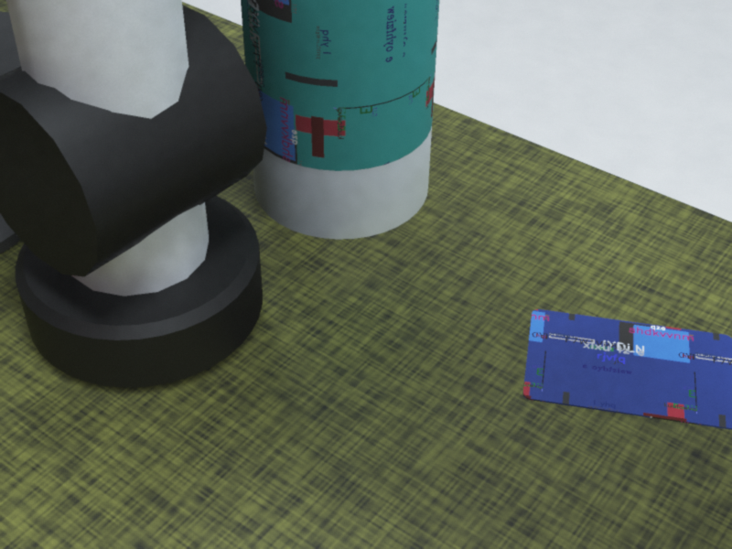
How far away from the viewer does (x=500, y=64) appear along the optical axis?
1.817 meters

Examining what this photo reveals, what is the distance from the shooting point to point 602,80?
1781mm

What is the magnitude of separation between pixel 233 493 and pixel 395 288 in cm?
13.0

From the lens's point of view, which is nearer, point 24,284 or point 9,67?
point 24,284

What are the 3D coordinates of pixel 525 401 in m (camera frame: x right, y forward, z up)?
(0.065, 0.438, -0.051)

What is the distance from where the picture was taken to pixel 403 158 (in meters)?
0.497

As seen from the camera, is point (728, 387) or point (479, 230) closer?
point (728, 387)

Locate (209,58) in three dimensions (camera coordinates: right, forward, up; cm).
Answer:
(-5.8, 40.1, 8.0)

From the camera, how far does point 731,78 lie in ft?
5.877

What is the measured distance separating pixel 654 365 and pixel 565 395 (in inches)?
1.72

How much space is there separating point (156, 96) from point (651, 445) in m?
0.230

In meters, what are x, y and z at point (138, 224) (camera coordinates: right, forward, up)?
(-0.083, 0.393, 0.018)

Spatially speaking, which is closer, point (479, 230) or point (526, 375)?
point (526, 375)

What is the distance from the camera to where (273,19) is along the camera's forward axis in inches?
17.65

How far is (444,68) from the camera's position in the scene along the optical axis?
1.806 metres

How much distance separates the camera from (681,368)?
1.481ft

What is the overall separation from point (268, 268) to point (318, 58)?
103 millimetres

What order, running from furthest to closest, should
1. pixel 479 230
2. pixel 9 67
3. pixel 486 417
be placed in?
pixel 9 67 → pixel 479 230 → pixel 486 417

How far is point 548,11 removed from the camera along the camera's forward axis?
6.428 ft

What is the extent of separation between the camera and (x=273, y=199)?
1.694 ft

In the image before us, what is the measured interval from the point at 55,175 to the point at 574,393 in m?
0.220

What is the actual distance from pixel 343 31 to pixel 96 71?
11.7 cm

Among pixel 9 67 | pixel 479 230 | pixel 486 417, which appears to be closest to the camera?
pixel 486 417
